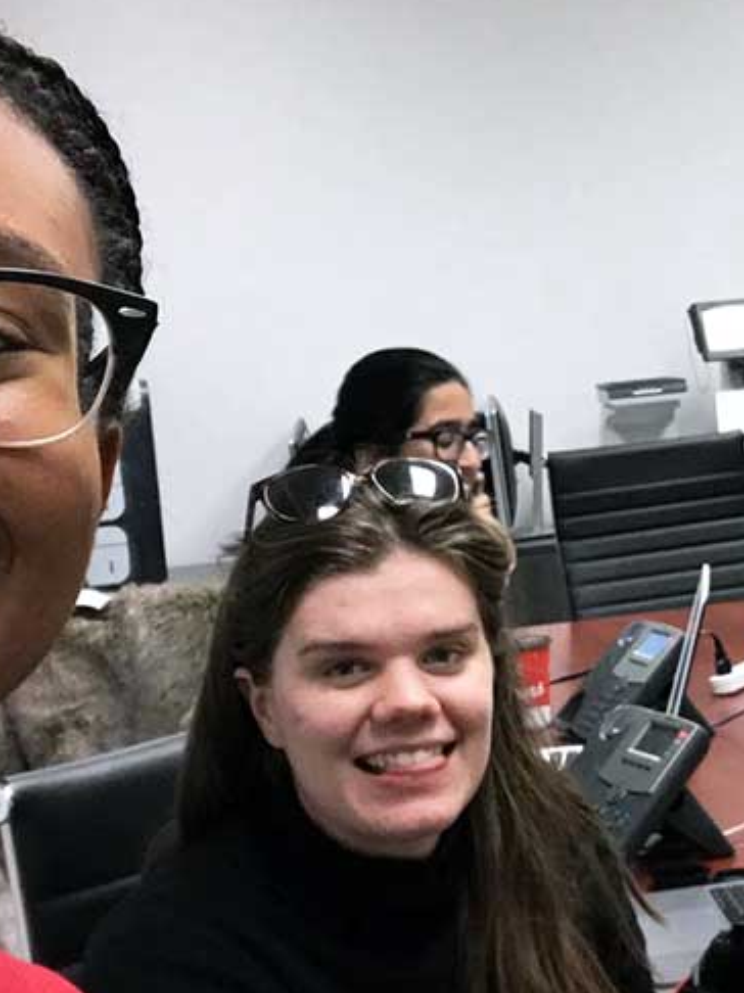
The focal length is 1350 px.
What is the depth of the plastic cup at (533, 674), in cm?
245.3
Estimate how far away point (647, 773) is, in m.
1.719
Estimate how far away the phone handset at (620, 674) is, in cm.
229.7
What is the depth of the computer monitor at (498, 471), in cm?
346.9
